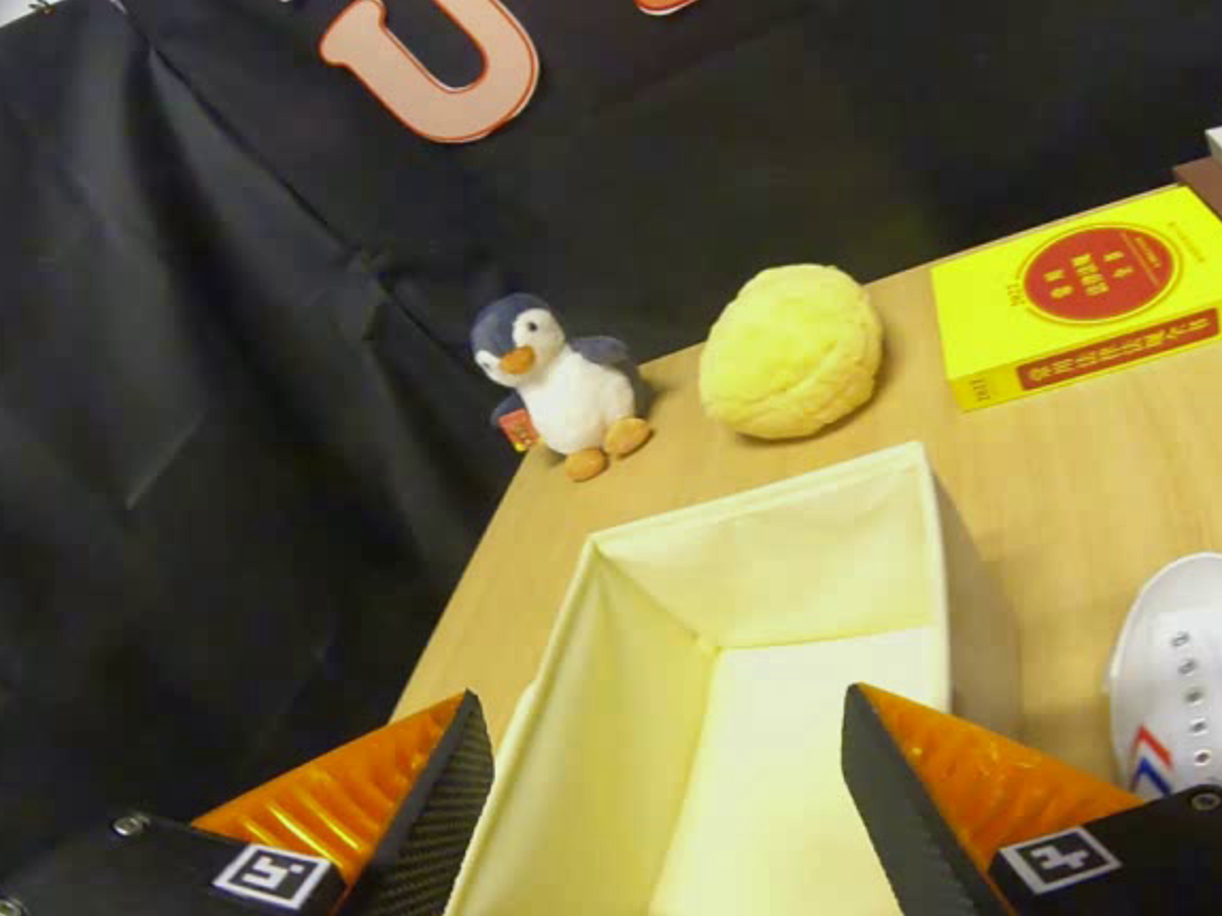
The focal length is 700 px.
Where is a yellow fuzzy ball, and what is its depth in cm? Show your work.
Position in the image: (789, 362)
Opposite edges: (704, 351), (880, 351)
Span in pixels = 880 - 704 = 176 px
True span ~ 14.0 cm
Distance from the camera = focal length * true span / span in pixels = 700 * 14.0 / 176 = 55.7 cm
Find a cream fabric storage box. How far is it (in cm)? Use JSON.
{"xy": [676, 887], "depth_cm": 29.2}
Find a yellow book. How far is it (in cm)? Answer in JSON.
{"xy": [1129, 281], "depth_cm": 41.8}
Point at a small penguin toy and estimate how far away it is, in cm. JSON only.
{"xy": [572, 377], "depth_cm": 68.3}
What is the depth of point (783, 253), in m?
0.782
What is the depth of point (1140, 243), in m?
0.441
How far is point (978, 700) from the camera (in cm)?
21.0
